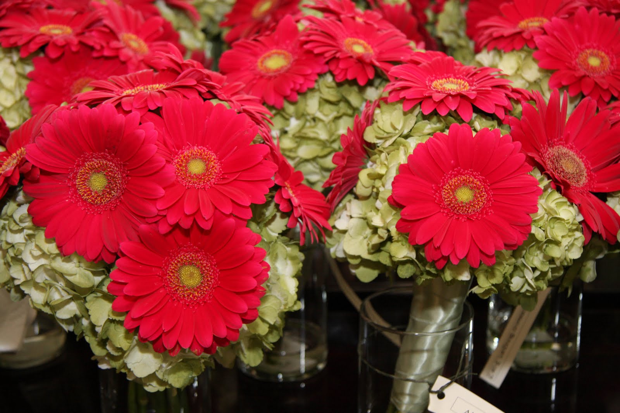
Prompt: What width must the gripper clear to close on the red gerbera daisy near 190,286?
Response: 100 millimeters, roughly.

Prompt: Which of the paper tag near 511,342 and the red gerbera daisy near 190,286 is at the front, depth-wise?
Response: The red gerbera daisy, I think.

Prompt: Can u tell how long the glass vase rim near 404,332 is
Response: Around 80 millimeters, longest side.

